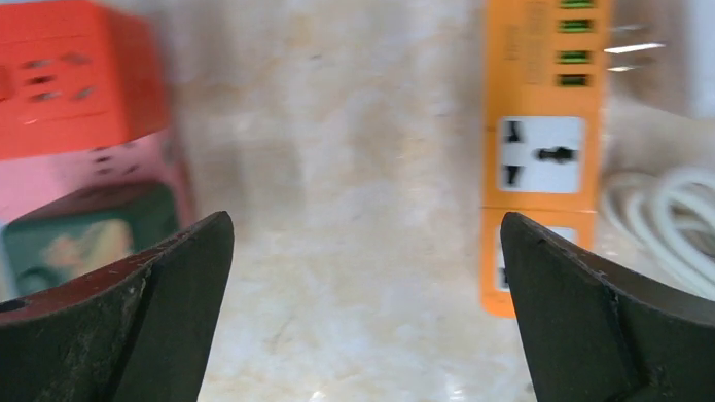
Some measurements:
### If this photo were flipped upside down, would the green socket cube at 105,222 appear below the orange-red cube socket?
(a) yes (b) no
b

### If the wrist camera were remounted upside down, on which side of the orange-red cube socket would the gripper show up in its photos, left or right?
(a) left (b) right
a

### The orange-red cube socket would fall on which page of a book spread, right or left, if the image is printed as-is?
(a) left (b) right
a

